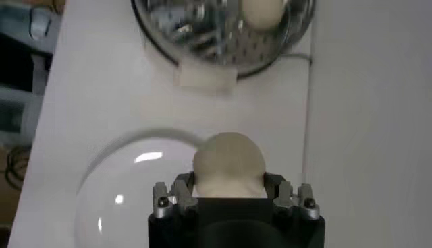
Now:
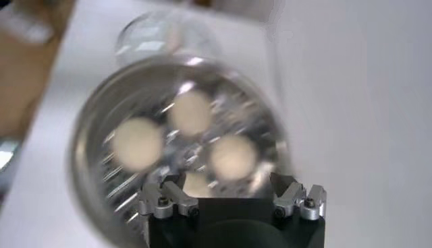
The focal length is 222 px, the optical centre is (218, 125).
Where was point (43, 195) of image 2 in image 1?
[83, 36]
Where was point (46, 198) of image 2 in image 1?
[86, 39]
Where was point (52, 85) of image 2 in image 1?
out of view
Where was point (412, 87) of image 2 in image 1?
out of view
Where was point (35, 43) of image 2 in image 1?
out of view
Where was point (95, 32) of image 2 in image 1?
out of view
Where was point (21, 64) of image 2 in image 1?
out of view
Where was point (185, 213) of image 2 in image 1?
on the gripper
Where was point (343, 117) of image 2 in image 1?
out of view
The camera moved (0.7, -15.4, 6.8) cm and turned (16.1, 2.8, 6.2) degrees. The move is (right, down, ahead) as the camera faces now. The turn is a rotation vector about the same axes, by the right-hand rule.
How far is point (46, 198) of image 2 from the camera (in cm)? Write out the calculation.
Same point in image 1: (86, 39)
Lens distortion: small
Corrected for the turn = (86, 39) rotated by (-16.1, -2.8, -6.2) degrees = (74, 118)
Parallax in y = 118 - 198 = -80 px
Pixels from centre = 118 - 125 = -7 px
Depth = (focal length × move down - pixels from centre × move ahead) / parallax = (222 × (-15.4) - (-7) × 6.8) / (-80) = (-3418.8 - (-47.6)) / (-80) = -3371.2 / (-80) = 42.1 cm
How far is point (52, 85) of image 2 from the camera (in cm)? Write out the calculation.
Same point in image 1: out of view, so can't triangulate
Estimated depth ≈ 49.0 cm
